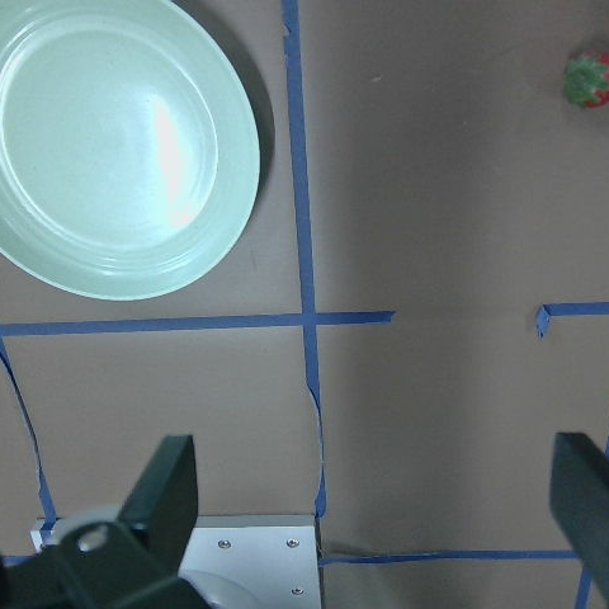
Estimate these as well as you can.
Does reaching the strawberry mean moving the hand left or right?
Answer: right
tcp to the strawberry along the approach axis, how far
Answer in m. Just the number.
Answer: 0.209
